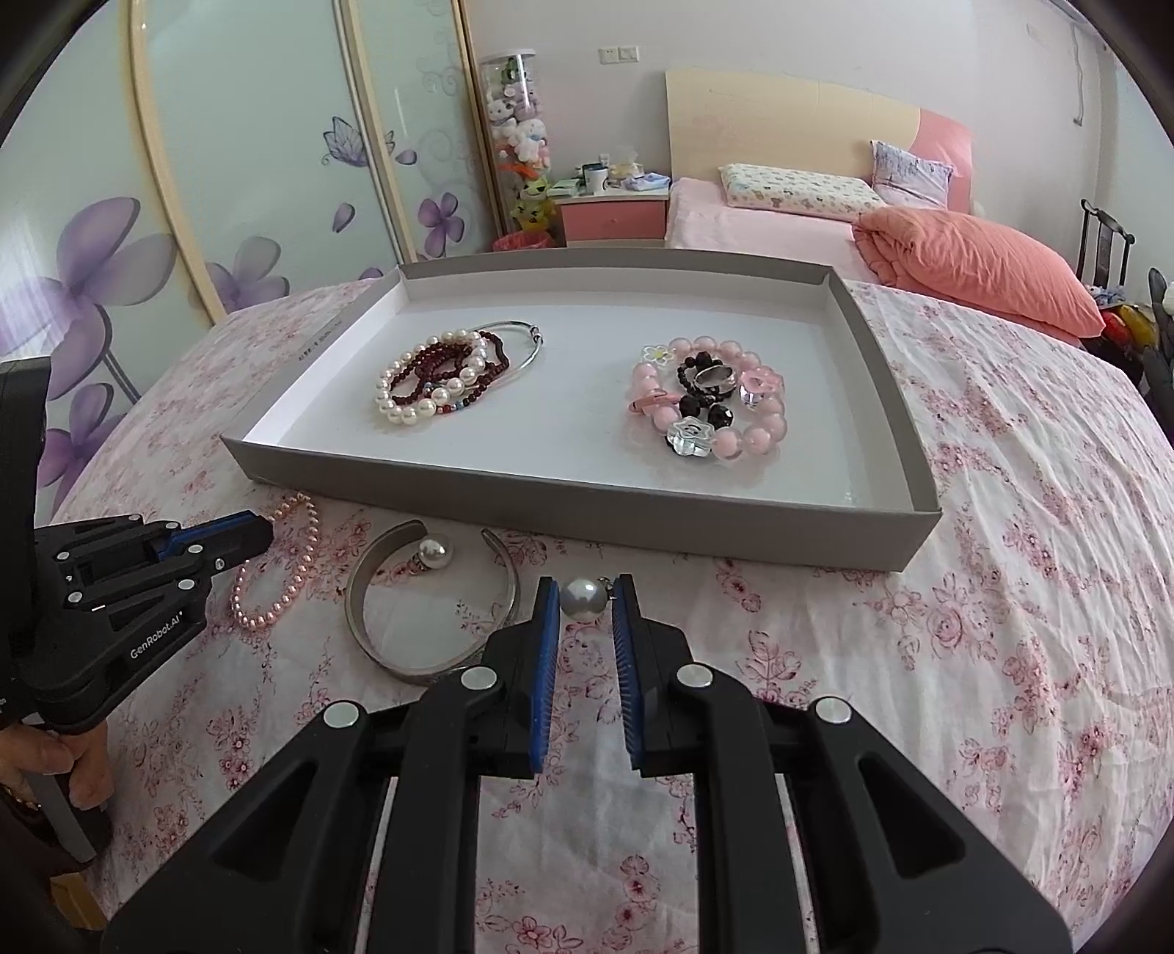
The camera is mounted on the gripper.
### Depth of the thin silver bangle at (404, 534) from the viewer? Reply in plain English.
The camera's distance to the thin silver bangle at (404, 534) comes out to 16.9cm.

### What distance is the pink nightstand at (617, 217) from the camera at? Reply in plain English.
From the lens, the pink nightstand at (617, 217) is about 164.3cm away.

